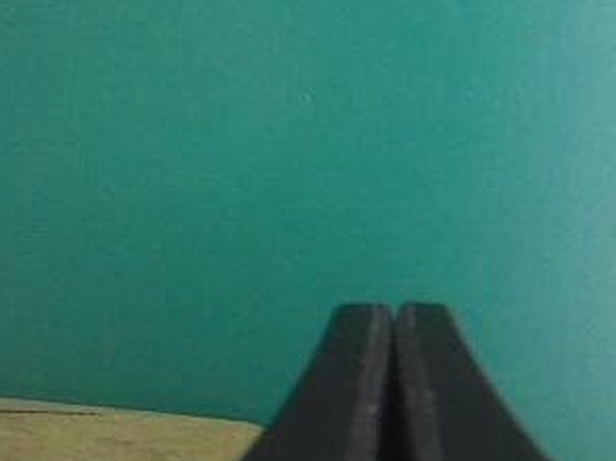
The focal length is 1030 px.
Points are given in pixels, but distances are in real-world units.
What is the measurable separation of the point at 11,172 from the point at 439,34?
20.4 cm

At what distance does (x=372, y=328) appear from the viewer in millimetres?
111

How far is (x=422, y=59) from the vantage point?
0.359 m

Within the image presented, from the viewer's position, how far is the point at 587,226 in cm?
31.8

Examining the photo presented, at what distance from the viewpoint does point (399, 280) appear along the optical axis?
350mm

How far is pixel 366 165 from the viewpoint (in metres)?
0.364

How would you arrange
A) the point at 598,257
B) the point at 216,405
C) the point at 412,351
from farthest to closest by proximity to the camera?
the point at 216,405 → the point at 598,257 → the point at 412,351

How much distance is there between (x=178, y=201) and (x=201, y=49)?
0.205ft

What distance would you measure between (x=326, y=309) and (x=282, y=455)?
0.904 feet

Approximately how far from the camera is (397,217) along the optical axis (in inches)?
13.94

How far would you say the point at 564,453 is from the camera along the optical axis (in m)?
0.311

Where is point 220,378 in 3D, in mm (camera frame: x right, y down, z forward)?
(-31, 52, 381)

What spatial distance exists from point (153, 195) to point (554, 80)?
16.7 cm

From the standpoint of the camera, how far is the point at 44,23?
463 mm

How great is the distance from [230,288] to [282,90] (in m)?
0.076

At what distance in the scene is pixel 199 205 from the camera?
1.316 ft

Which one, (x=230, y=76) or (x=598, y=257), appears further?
(x=230, y=76)

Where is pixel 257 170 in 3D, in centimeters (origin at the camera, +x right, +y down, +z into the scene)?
(-1.9, -2.3, 38.9)

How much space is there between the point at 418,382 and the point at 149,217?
322 mm

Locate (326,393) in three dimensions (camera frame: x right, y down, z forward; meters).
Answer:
(0.002, 0.015, 0.098)

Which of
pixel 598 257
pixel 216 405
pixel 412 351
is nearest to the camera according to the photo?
pixel 412 351

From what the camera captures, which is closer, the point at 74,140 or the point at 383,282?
the point at 383,282
